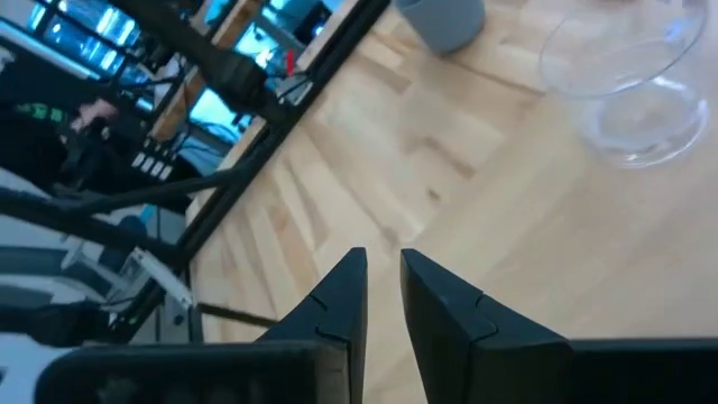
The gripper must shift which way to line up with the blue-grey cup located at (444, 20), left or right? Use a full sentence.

The blue-grey cup located at (444, 20) lies to the gripper's right.

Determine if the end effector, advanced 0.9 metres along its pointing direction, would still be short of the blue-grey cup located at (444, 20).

No

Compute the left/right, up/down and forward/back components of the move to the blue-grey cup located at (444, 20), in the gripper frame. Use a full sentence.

Shift 0.091 metres to the right, 0.103 metres up and 0.374 metres forward.

